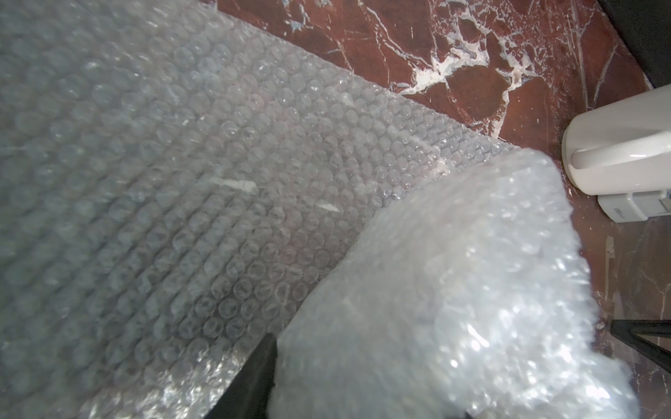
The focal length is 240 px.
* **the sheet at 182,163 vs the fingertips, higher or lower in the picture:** Higher.
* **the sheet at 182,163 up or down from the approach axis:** Up.
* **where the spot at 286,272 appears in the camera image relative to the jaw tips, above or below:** Above.
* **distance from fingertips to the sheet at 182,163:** 105 mm.
